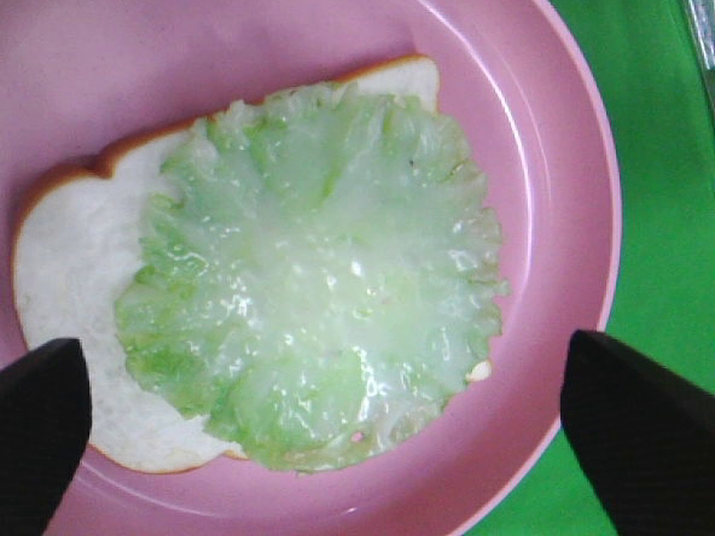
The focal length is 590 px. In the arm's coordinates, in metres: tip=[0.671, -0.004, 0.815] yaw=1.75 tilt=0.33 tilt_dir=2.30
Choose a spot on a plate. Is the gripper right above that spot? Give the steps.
Plate: pixel (71, 53)
Where the gripper would land: (271, 297)
Gap right in the image ≈ -0.050 m
Gap up in the image ≈ 0.066 m
Image right, in the arm's axes = (cos(yaw), sin(yaw)) = (cos(1.75), sin(1.75)) = (-0.178, 0.984)
Image up, in the arm's axes = (-sin(yaw), cos(yaw)) = (-0.984, -0.178)
Move = gap right × image right + gap up × image up = -0.050 × (-0.178, 0.984) + 0.066 × (-0.984, -0.178) = (-0.056, -0.061) m
Target = tip + move = (0.671, -0.004) + (-0.056, -0.061) = (0.615, -0.065) m
Distance to move = √((-0.056)² + (-0.061)²) = 0.083 m
Lined up (within 0.02 m)? 0.083 ≥ 0.02, so no
